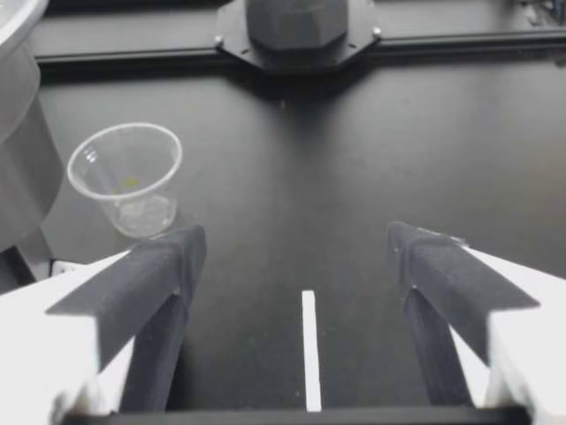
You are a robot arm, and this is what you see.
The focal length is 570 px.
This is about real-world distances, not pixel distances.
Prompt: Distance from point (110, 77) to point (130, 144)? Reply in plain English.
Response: The distance of point (130, 144) from point (110, 77) is about 18.8 centimeters.

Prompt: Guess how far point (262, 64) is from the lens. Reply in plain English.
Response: Point (262, 64) sits 62.1 centimeters from the camera.

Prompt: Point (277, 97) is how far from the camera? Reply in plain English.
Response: Point (277, 97) sits 61.3 centimeters from the camera.

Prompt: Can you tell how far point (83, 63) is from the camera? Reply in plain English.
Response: The distance between the lens and point (83, 63) is 65.6 centimeters.

